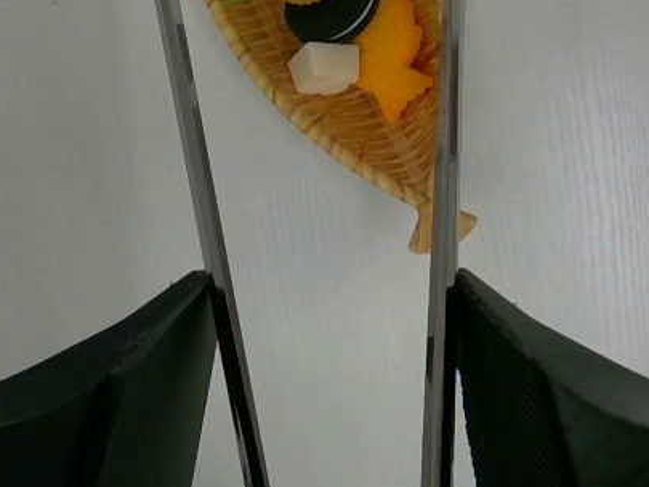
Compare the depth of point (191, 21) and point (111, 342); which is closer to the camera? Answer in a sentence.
The nearer to the camera, of point (191, 21) and point (111, 342), is point (111, 342).
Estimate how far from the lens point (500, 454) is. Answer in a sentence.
As far as I can tell, point (500, 454) is 4.1 inches from the camera.
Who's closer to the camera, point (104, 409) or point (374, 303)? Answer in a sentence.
Comparing point (104, 409) and point (374, 303), the smaller distance from the camera belongs to point (104, 409).
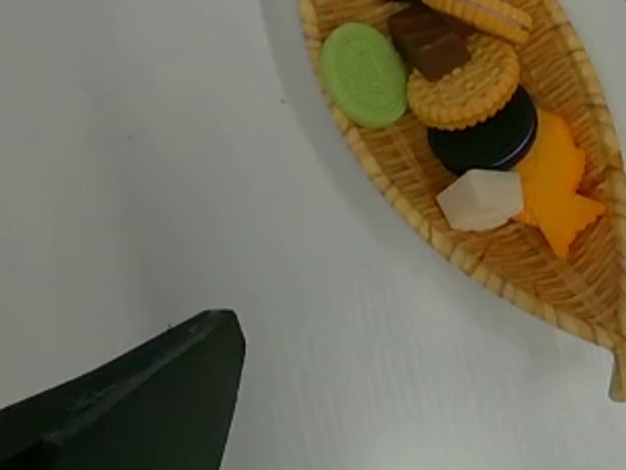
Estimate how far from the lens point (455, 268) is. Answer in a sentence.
As far as I can tell, point (455, 268) is 13.6 inches from the camera.
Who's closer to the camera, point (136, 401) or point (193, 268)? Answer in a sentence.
Comparing point (136, 401) and point (193, 268), the smaller distance from the camera belongs to point (136, 401).
